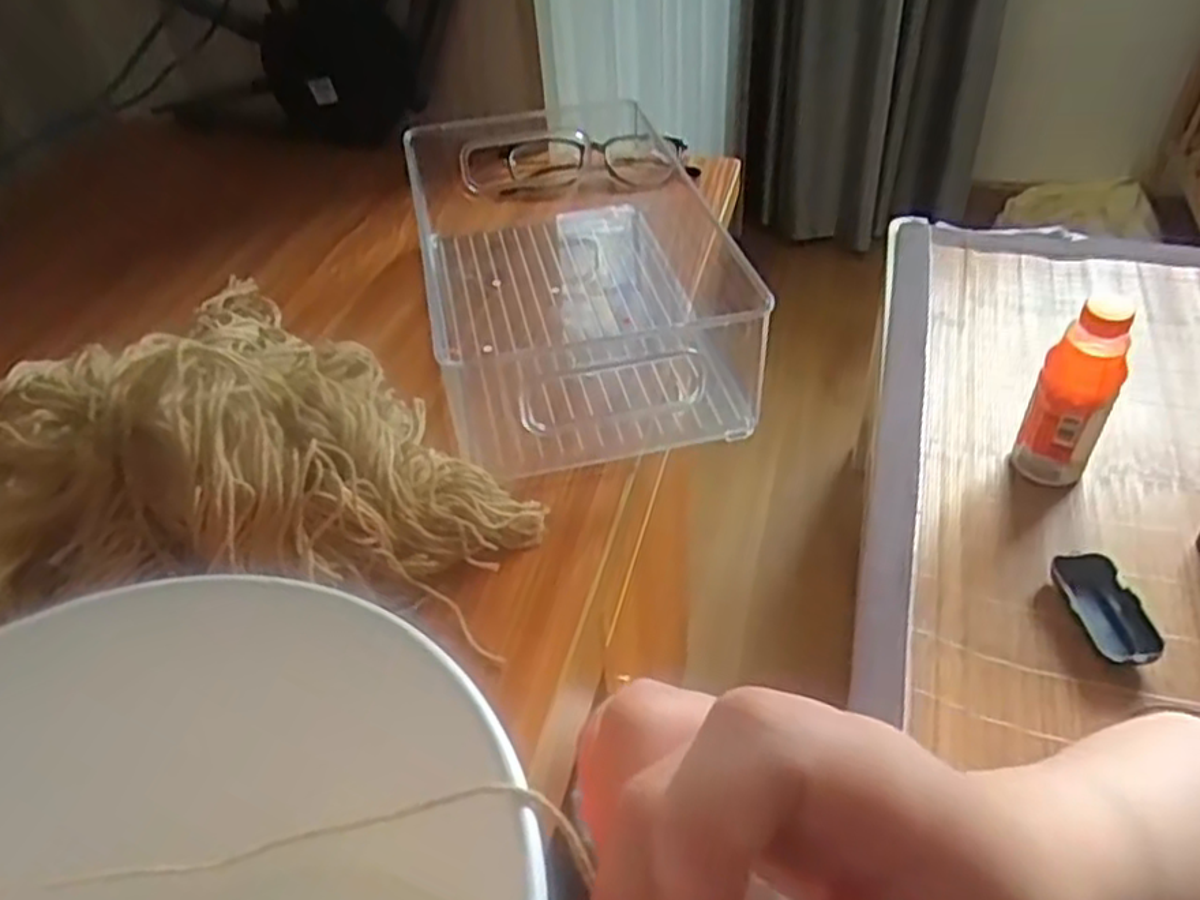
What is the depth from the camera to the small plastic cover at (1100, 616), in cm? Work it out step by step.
Opposite edges: (1072, 554), (1143, 665)
True size across the line of sight ≈ 11.0 cm
Size in the image = sqrt((1143 - 1072)^2 + (665 - 554)^2) = 132 px
Focal length ≈ 880 px
Distance = focal length * true size / size in the image = 880 * 11.0 / 132 = 73.3 cm
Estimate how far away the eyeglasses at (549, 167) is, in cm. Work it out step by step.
Opposite edges: (500, 160), (693, 164)
True size across the line of sight ≈ 14.0 cm
Size in the image = sqrt((693 - 500)^2 + (164 - 160)^2) = 193 px
Distance = focal length * true size / size in the image = 880 * 14.0 / 193 = 63.8 cm
